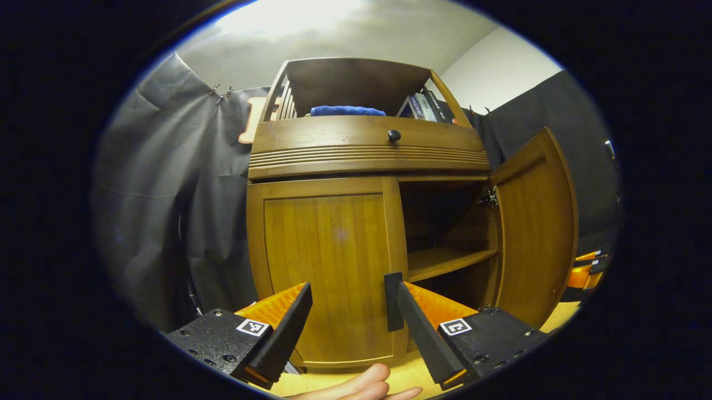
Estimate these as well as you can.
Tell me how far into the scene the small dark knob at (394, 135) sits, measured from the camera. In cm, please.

31.1 centimetres

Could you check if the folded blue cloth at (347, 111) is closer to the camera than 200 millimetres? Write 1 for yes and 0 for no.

0

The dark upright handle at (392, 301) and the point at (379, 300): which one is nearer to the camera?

The dark upright handle at (392, 301)

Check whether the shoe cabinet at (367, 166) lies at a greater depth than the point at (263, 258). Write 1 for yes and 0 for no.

1

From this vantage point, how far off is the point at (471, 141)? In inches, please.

14.2 inches

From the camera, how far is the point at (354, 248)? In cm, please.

28.6 centimetres

